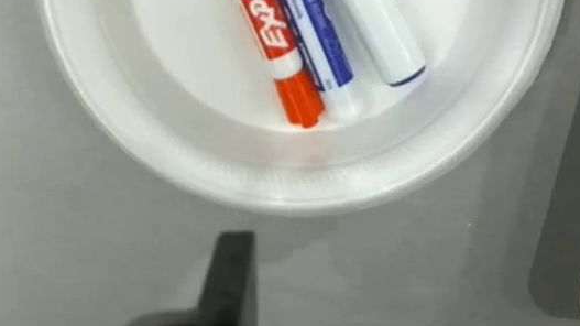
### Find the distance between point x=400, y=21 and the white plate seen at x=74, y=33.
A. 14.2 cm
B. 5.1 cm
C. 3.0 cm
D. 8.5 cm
A. 14.2 cm

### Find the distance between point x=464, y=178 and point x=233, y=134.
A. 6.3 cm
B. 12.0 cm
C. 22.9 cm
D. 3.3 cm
B. 12.0 cm

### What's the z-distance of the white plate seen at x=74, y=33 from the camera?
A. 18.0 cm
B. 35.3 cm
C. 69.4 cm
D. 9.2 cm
B. 35.3 cm

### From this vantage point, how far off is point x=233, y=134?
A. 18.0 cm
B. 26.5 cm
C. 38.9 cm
C. 38.9 cm

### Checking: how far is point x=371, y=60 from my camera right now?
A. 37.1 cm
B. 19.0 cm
A. 37.1 cm

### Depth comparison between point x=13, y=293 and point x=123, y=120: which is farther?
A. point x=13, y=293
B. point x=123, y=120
A. point x=13, y=293

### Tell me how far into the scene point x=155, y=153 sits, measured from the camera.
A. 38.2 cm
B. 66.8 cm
A. 38.2 cm

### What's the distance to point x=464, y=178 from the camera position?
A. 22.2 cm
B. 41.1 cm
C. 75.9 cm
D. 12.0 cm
B. 41.1 cm

